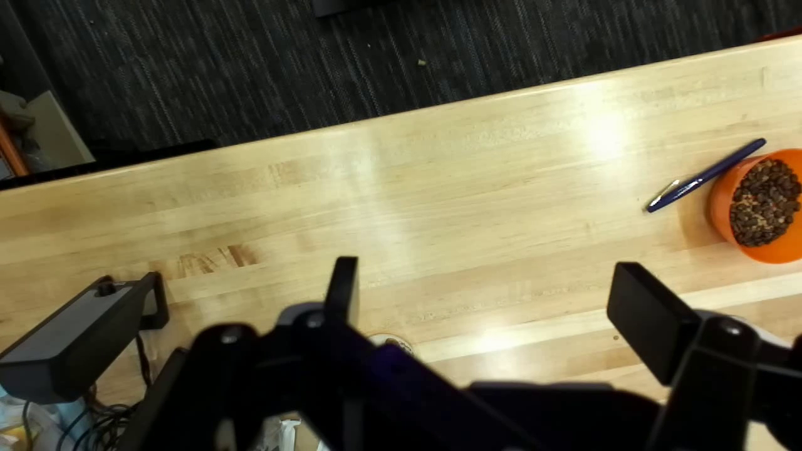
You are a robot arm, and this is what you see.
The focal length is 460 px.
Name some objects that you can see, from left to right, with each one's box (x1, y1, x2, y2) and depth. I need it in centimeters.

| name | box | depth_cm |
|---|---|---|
| blue pen | [646, 138, 766, 212] | 50.1 |
| orange bowl | [709, 149, 802, 264] | 47.6 |

